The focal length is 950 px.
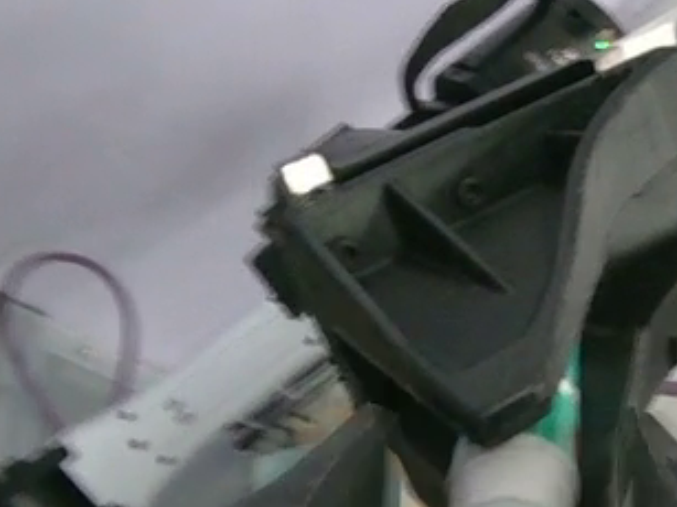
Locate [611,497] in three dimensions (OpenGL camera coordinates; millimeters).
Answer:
(44, -39, -146)

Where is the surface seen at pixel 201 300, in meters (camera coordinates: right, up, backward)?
(-0.119, -0.045, -0.917)

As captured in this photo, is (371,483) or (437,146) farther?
(437,146)

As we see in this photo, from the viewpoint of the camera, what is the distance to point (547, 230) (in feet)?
0.586

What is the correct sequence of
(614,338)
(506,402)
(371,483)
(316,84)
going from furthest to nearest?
1. (316,84)
2. (614,338)
3. (371,483)
4. (506,402)

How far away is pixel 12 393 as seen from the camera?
819 millimetres

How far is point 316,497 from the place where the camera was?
0.406 feet

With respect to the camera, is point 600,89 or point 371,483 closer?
point 371,483

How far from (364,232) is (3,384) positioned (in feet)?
2.259

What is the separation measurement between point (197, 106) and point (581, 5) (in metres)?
0.510

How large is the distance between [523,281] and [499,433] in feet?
0.127

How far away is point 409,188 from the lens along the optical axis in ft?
0.645

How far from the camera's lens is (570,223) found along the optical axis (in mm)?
165

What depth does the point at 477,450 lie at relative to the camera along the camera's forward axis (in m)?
0.133

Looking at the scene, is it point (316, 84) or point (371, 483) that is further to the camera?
point (316, 84)

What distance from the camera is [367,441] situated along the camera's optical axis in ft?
0.507

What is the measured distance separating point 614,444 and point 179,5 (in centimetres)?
63.0

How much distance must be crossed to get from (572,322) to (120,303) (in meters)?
0.789

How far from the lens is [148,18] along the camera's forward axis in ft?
2.411

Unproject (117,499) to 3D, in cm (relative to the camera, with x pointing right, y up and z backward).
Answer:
(-12.3, -14.2, -58.0)

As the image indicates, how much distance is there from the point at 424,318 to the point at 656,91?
8.3 centimetres

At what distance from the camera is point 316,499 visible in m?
0.124

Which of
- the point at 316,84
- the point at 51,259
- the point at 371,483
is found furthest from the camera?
the point at 51,259
